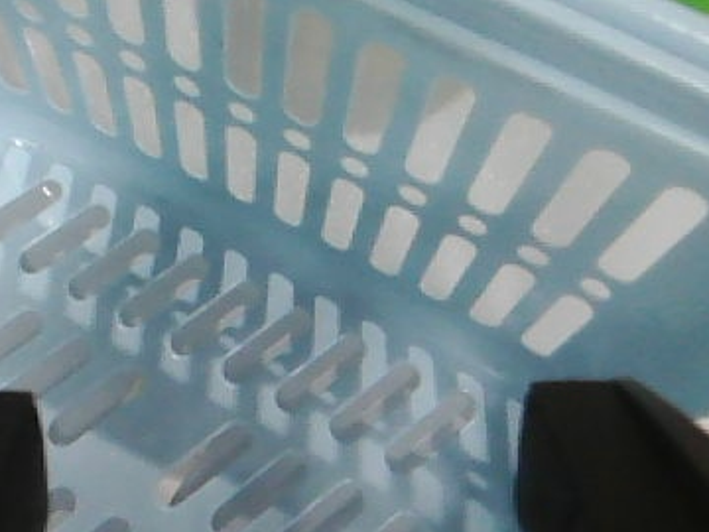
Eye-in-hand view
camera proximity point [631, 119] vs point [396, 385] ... point [631, 119]
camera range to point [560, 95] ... 215 mm
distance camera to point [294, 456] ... 345 mm
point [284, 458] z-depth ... 344 mm
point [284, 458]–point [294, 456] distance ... 4 mm
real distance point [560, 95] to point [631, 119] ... 15 mm
